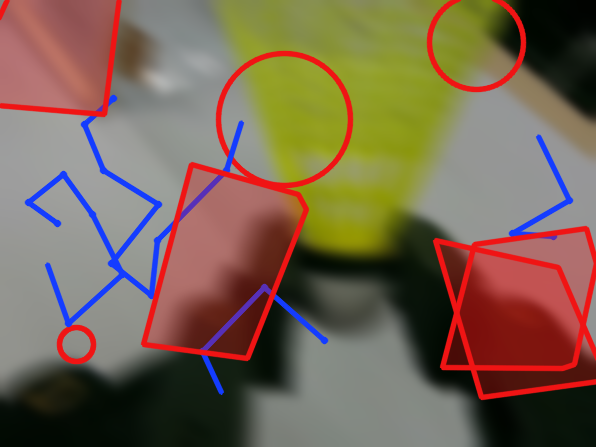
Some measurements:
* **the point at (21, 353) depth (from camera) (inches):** 7.3
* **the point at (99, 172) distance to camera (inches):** 9.4
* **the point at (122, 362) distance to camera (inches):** 7.6
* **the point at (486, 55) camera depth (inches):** 17.0
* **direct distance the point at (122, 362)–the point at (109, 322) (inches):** 0.8
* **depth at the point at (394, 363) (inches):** 8.7
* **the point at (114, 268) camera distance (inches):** 8.4
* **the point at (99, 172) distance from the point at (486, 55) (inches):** 15.9
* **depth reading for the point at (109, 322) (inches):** 7.9
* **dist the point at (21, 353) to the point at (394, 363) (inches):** 7.2
